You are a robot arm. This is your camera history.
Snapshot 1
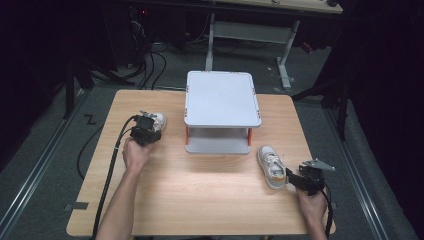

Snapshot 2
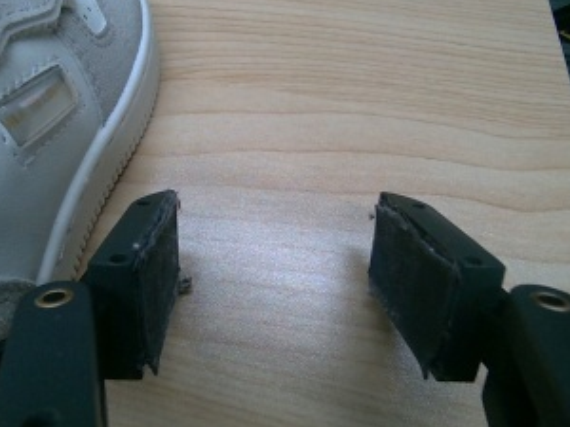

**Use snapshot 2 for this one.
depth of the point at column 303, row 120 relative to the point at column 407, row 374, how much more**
3.5 cm

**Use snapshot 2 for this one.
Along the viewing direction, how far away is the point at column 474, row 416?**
9.8 cm

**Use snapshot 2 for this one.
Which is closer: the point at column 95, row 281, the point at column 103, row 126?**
The point at column 95, row 281

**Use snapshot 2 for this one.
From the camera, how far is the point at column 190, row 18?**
15.5 cm

